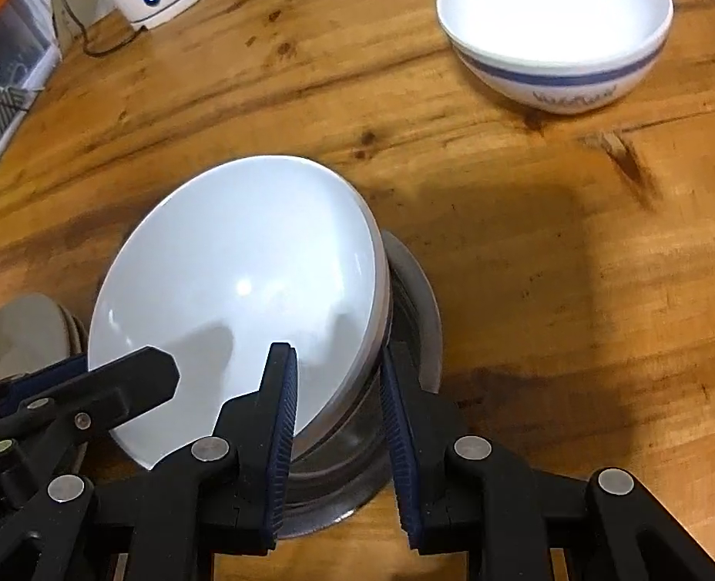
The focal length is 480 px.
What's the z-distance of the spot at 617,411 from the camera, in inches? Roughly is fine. 6
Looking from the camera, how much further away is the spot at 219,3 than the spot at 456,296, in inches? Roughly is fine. 9
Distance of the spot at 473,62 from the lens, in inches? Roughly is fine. 7
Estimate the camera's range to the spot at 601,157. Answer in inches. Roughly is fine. 8
